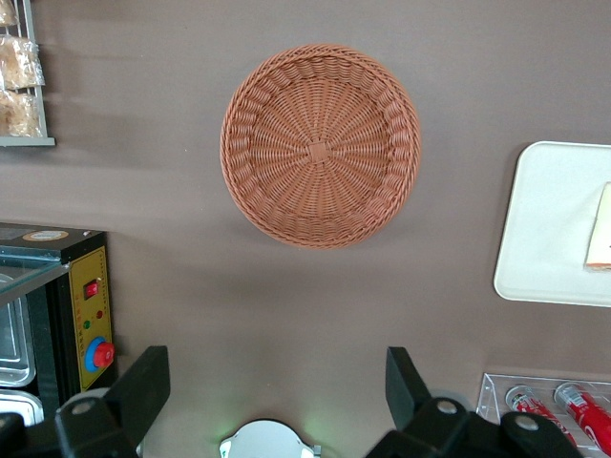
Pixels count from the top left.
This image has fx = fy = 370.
does point [268, 155] exceed 240 millimetres in distance from the camera yep
Would you say the tray at [549, 229] lies more than 340 millimetres from where the camera is? yep
Estimate the distance from the camera to the basket at [321, 146]. Use millimeters. A rough figure will do. Don't use digits. five hundred seventy-eight millimetres
